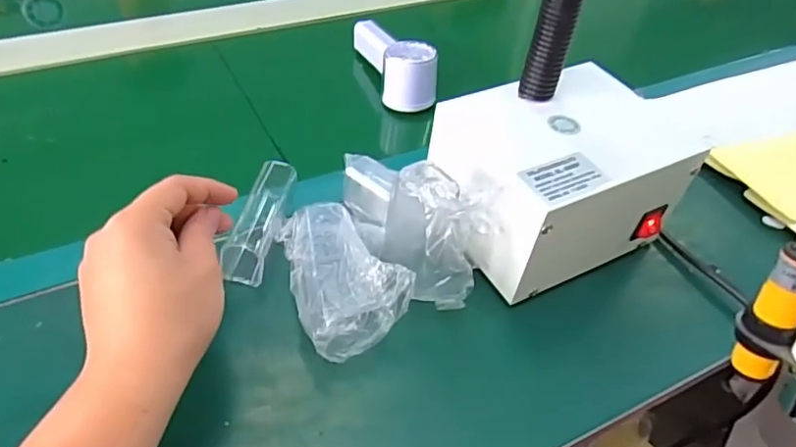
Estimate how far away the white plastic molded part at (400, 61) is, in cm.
63.0
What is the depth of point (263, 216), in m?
0.443
